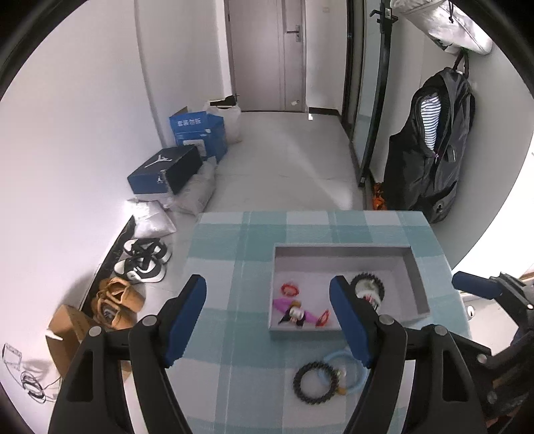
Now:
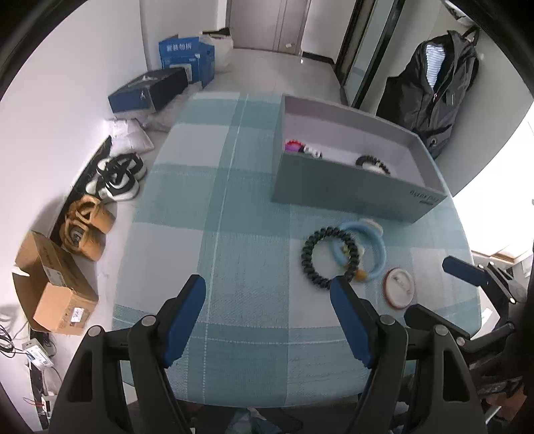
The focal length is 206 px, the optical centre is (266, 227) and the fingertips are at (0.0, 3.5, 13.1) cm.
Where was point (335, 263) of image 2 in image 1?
[321, 385]
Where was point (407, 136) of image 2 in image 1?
[398, 249]
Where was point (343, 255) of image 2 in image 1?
[327, 380]
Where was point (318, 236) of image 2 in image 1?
[306, 368]
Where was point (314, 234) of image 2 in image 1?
[303, 367]
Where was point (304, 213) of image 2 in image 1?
[297, 347]
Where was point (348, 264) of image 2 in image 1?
[330, 386]
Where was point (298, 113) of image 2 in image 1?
[290, 255]
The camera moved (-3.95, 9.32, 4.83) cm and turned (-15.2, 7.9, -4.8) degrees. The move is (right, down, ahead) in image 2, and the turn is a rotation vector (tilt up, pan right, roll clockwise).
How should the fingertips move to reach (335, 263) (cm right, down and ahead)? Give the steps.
Match in image 1: (321, 385)
Lens distortion: too large to triangulate
Depth by eye: about 17.0 cm
Right of the camera: about 6.0 cm
Down from the camera: about 3.1 cm
Offset = (right, down, depth) - fingertips = (6.0, 3.1, 17.0) - (0.0, 3.5, 13.1) = (6.0, -0.4, 3.9) cm
Is that point where the fingertips would close? no
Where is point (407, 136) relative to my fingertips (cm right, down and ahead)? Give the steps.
Match in image 1: (398, 249)
Lens distortion: too large to triangulate
Depth by eye: about 19.6 cm
Right of the camera: about 17.7 cm
Down from the camera: about -11.6 cm
Offset = (right, down, depth) - fingertips = (17.7, -11.6, 19.6) - (0.0, 3.5, 13.1) = (17.7, -15.1, 6.5) cm
Is that point where the fingertips would close? no
